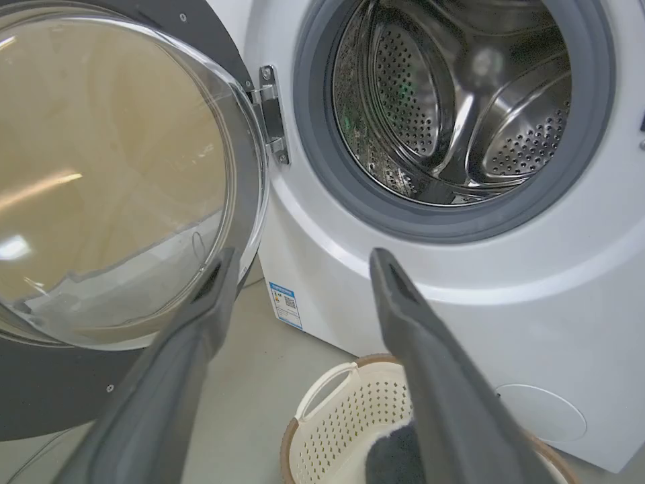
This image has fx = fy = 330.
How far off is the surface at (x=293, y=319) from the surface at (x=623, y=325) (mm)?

528

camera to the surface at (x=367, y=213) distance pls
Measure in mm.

482

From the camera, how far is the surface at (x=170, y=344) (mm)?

71

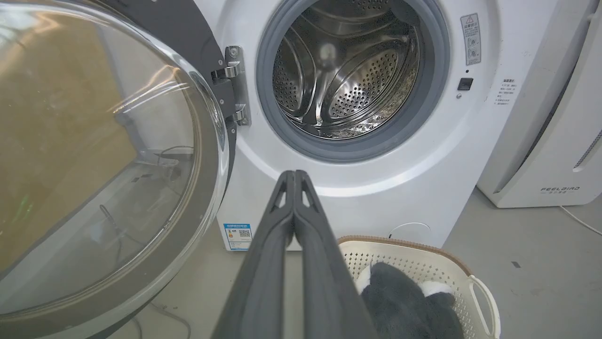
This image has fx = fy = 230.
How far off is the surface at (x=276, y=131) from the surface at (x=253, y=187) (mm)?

141

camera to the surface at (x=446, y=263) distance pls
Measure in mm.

486

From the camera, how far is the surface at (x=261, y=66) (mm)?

393

